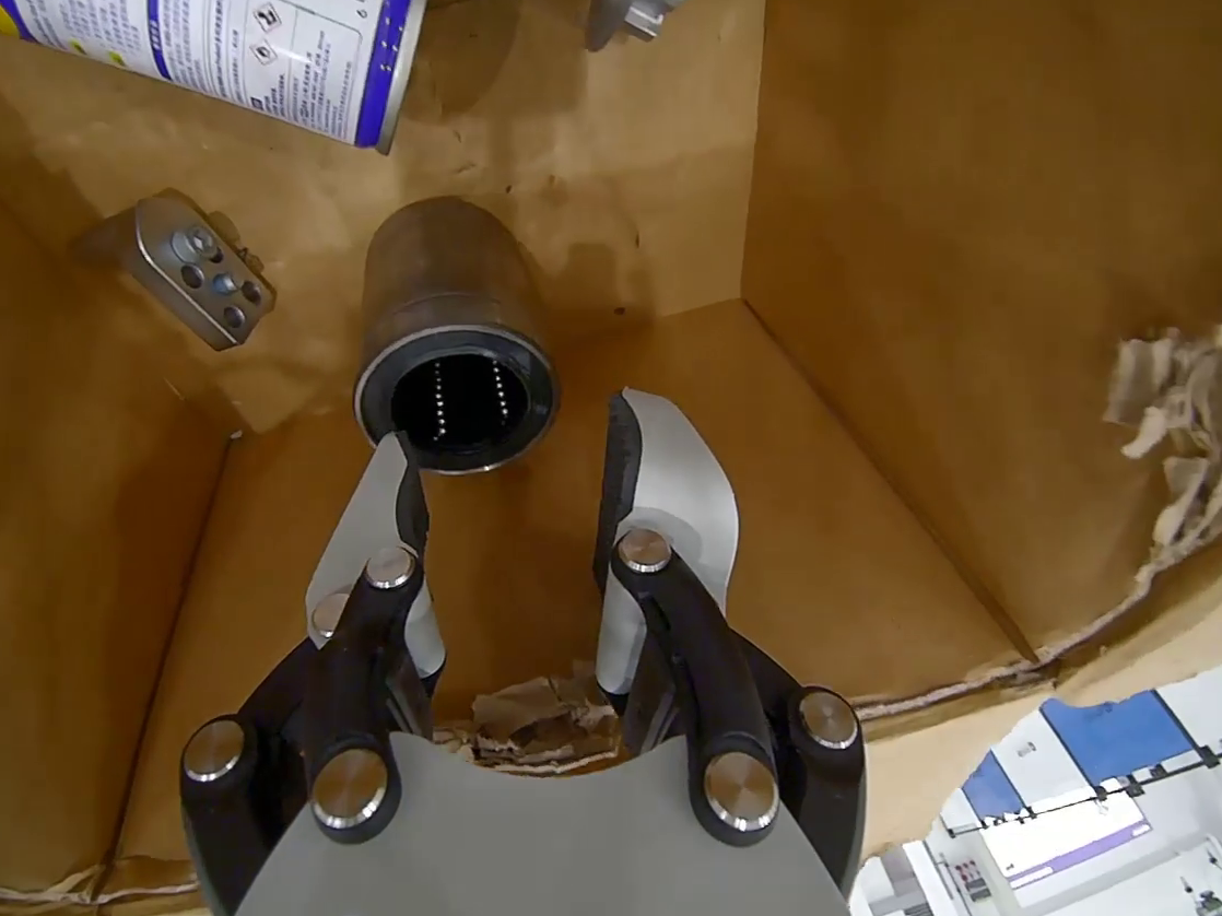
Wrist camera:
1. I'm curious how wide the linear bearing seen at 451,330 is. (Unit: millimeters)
The linear bearing seen at 451,330 measures 47 mm across.
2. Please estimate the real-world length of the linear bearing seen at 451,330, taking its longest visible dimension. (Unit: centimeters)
Measured along its longest side, the linear bearing seen at 451,330 is about 8.2 cm.
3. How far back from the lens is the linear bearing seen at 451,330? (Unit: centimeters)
Seen from the camera, the linear bearing seen at 451,330 lies at a depth of 12.7 cm.
